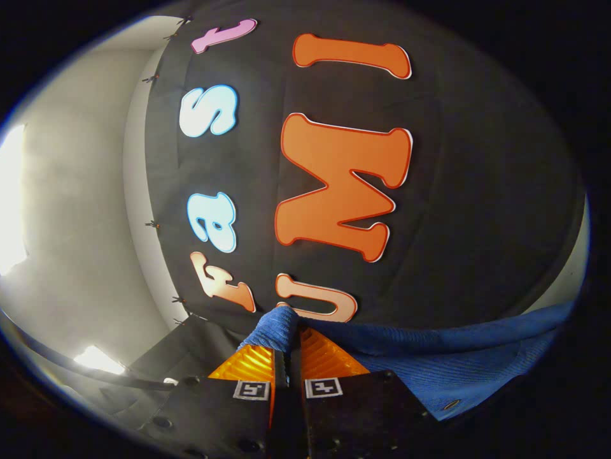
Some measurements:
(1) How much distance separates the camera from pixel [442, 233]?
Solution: 47.2 centimeters
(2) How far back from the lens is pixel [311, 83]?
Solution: 39.1 centimeters
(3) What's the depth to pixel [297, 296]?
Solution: 68.2 centimeters
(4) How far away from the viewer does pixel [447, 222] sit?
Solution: 45.4 centimeters
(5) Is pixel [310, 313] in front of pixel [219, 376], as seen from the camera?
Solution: Nope
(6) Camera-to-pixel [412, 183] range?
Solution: 44.4 centimeters
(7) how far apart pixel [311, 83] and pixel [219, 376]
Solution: 59.9 centimeters
